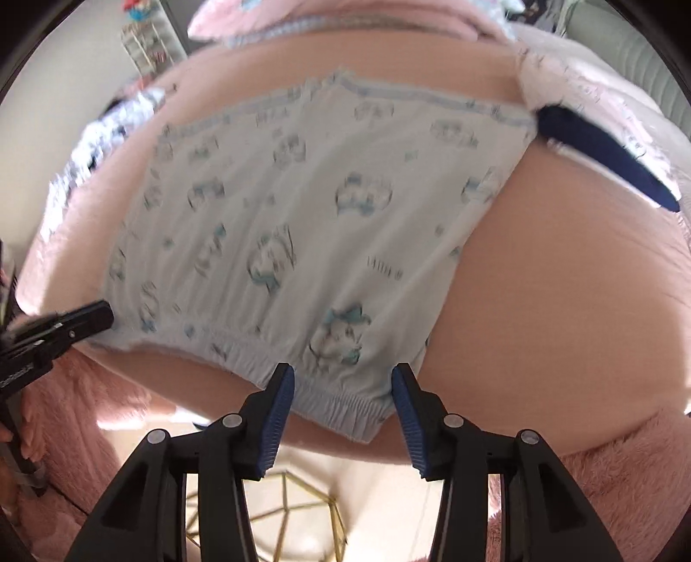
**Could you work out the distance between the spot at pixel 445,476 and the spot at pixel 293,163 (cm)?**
roughly 20.4 cm

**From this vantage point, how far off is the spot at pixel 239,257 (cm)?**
roughly 15.3 cm

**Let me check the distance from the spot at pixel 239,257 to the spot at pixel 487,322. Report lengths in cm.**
roughly 14.7 cm

